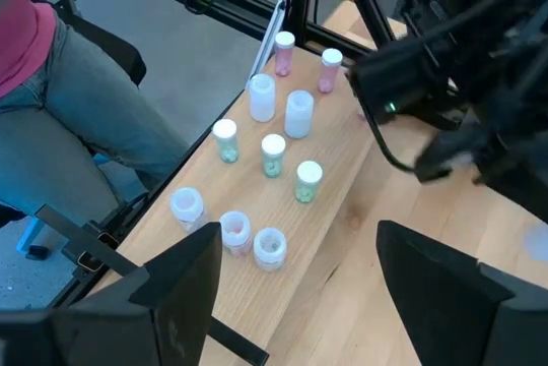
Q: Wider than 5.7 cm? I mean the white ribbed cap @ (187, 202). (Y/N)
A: N
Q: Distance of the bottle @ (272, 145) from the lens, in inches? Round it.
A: 14 in
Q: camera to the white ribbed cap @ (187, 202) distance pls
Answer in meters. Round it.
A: 0.35 m
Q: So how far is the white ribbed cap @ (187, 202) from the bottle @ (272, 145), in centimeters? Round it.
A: 11 cm
